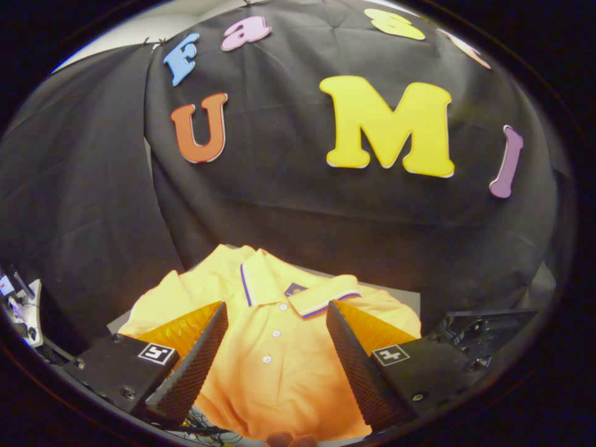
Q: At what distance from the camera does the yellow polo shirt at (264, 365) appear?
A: 14.5cm
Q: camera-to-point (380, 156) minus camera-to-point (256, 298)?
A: 25.2cm
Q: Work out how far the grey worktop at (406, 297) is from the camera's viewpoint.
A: 23.9cm
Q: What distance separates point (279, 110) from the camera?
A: 50.0cm
